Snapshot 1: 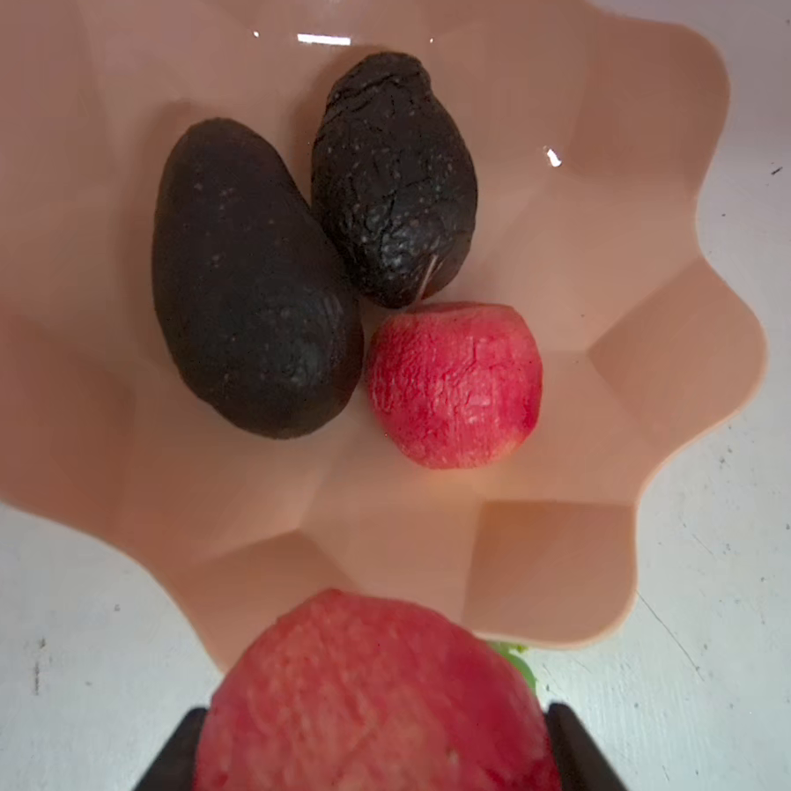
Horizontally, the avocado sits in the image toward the left.
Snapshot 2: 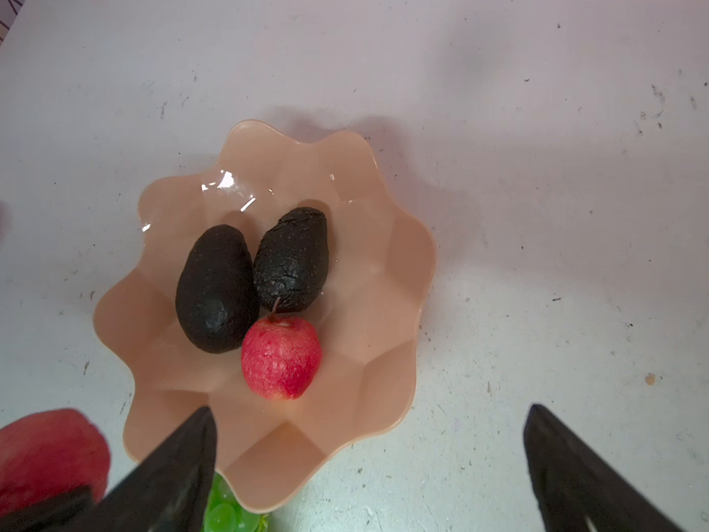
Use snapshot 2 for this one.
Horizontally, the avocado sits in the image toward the left.
